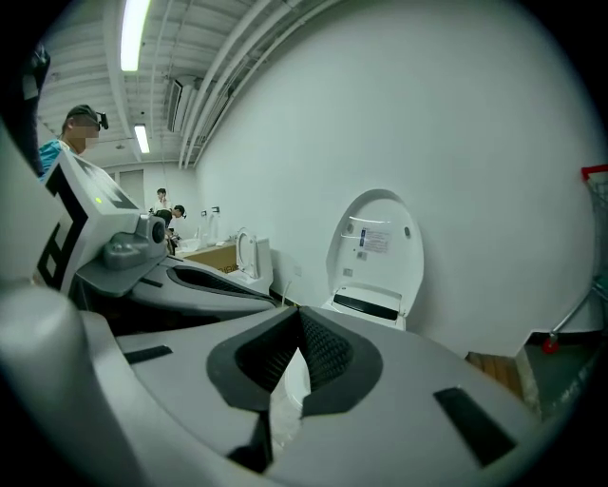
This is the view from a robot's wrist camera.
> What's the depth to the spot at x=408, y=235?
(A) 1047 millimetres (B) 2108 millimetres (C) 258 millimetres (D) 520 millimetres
D
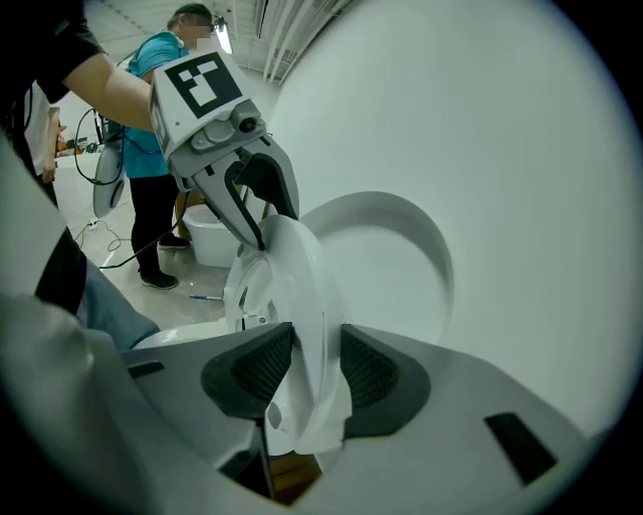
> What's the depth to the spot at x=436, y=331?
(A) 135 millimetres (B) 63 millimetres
A
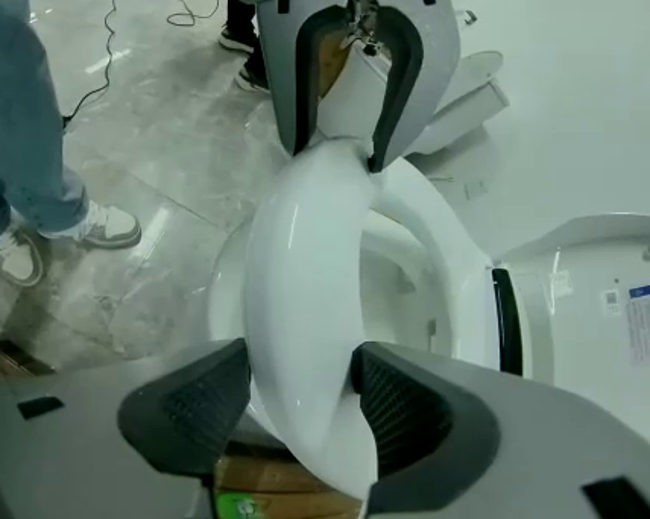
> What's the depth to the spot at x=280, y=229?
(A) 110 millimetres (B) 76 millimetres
A
